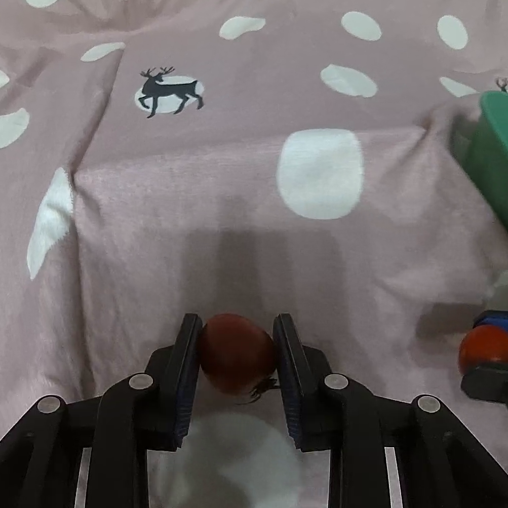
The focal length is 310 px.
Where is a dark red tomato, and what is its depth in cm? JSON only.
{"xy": [236, 352], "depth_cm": 10.1}
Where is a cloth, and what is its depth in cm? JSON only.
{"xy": [53, 228], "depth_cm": 15.2}
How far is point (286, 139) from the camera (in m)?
0.195
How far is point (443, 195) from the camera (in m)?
0.192
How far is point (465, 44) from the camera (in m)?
0.373
